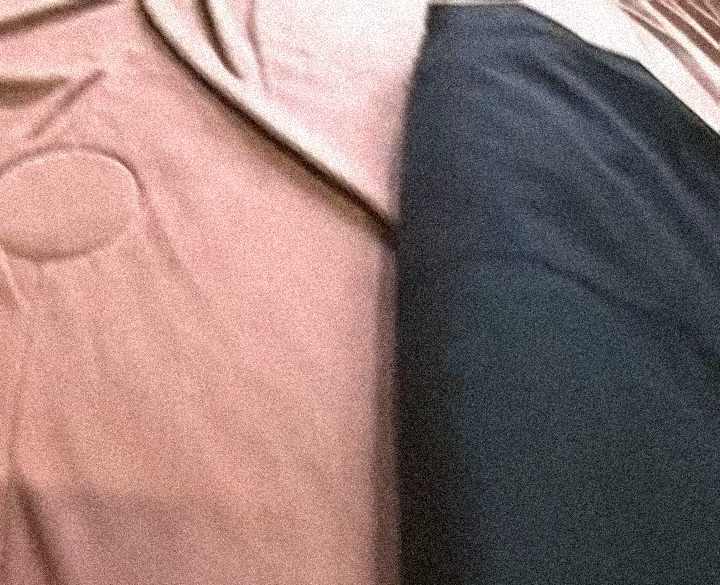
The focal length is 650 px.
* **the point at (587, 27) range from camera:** 44.3 centimeters
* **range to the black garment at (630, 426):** 15.9 centimeters
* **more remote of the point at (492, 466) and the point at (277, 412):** The point at (277, 412)
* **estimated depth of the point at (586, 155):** 22.8 centimeters
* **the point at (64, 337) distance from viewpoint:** 18.2 centimeters
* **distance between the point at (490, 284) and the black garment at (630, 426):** 5.5 centimeters
